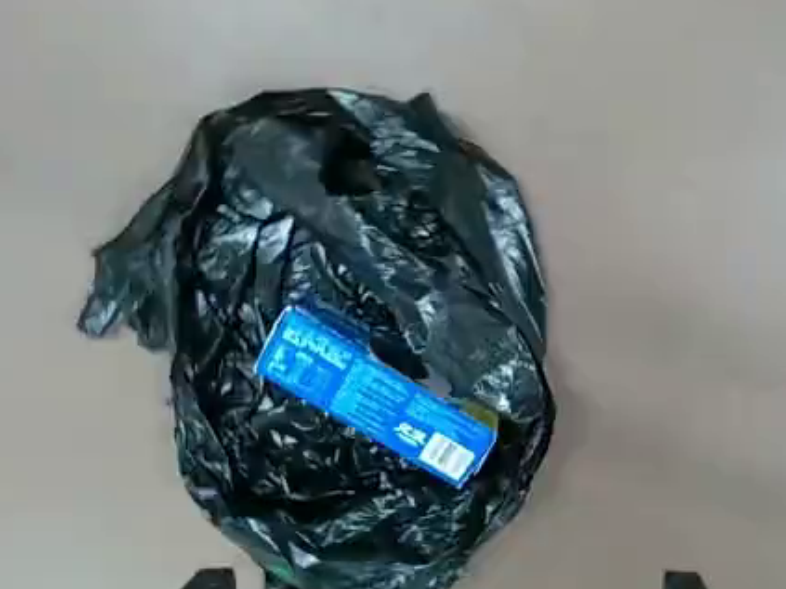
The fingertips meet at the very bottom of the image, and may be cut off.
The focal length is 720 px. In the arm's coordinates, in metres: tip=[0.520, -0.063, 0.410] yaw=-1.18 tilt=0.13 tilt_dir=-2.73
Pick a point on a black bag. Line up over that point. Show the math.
Black bag: pixel (342, 199)
Spot straight below the gripper: (485, 301)
Offset right in the picture ≈ -0.086 m
Offset up in the picture ≈ 0.067 m
Picture right, in the arm's axes = (cos(yaw), sin(yaw)) = (cos(-1.18), sin(-1.18)) = (0.381, -0.925)
Picture up, in the arm's axes = (-sin(yaw), cos(yaw)) = (0.925, 0.381)
Move = offset right · picture right + offset up · picture up = -0.086 · (0.381, -0.925) + 0.067 · (0.925, 0.381) = (0.029, 0.105) m
Goal = tip + move = (0.520, -0.063) + (0.029, 0.105) = (0.549, 0.042) m
Distance to move = √(0.029² + 0.105²) = 0.109 m
Lined up before moving (within 0.02 m)? 0.109 ≥ 0.02, so no
